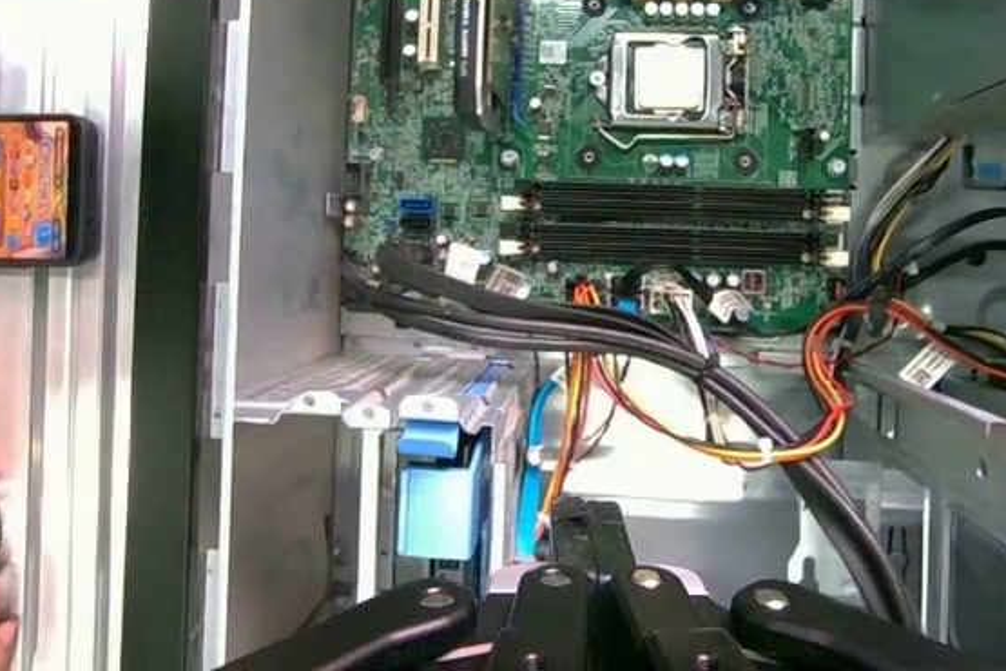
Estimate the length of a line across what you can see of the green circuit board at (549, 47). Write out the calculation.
Actual span ≈ 24.2 cm
Edges: (355, 44), (848, 52)
Span in pixels = √((848 − 355)² + (52 − 44)²) = 493 px
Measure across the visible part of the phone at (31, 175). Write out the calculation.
Actual span ≈ 7.8 cm
Edges: (31, 115), (31, 263)
Span in pixels = 263 − 115 = 148 px
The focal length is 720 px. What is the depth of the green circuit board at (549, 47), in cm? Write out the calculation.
Distance from the camera = focal length × actual span / span in pixels = 720 × 24.2 / 493 = 35.3 cm
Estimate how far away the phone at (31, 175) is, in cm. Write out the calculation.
Distance from the camera = focal length × actual span / span in pixels = 720 × 7.8 / 148 = 37.9 cm
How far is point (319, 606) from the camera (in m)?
0.338
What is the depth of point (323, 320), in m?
0.342
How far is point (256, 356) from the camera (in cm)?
27.5
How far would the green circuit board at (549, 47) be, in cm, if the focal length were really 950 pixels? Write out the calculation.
Distance from the camera = focal length × actual span / span in pixels = 950 × 24.2 / 493 = 46.6 cm
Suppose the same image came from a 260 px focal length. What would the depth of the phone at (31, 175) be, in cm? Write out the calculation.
Distance from the camera = focal length × actual span / span in pixels = 260 × 7.8 / 148 = 13.7 cm
